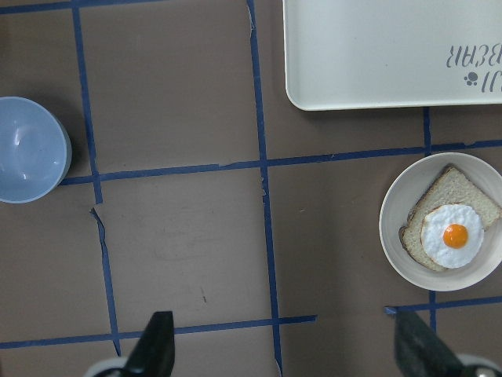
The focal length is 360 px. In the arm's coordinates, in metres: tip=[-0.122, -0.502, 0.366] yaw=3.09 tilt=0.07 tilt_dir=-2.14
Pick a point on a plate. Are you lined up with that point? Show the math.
Plate: pixel (409, 188)
Where the gripper would land: (254, 217)
Gap right in the picture ~ 0.223 m
Gap up in the picture ~ 0.037 m
Picture right, in the arm's axes = (cos(yaw), sin(yaw)) = (cos(3.09), sin(3.09)) = (-0.999, 0.052)
Picture up, in the arm's axes = (-sin(yaw), cos(yaw)) = (-0.052, -0.999)
Move = gap right * picture right + gap up * picture up = 0.223 * (-0.999, 0.052) + 0.037 * (-0.052, -0.999) = (-0.225, -0.025) m
Goal = tip + move = (-0.122, -0.502) + (-0.225, -0.025) = (-0.347, -0.527) m
Distance to move = sqrt((-0.225)**2 + (-0.025)**2) = 0.226 m
Lined up (within 0.02 m)? 0.226 >= 0.02, so no
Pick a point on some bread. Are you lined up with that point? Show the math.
Bread: pixel (452, 188)
Where the gripper would land: (254, 217)
Gap right in the picture ~ 0.279 m
Gap up in the picture ~ 0.035 m
Picture right, in the arm's axes = (cos(yaw), sin(yaw)) = (cos(3.09), sin(3.09)) = (-0.999, 0.052)
Picture up, in the arm's axes = (-sin(yaw), cos(yaw)) = (-0.052, -0.999)
Move = gap right * picture right + gap up * picture up = 0.279 * (-0.999, 0.052) + 0.035 * (-0.052, -0.999) = (-0.281, -0.020) m
Goal = tip + move = (-0.122, -0.502) + (-0.281, -0.020) = (-0.403, -0.522) m
Distance to move = sqrt((-0.281)**2 + (-0.020)**2) = 0.282 m
Lined up (within 0.02 m)? 0.282 >= 0.02, so no
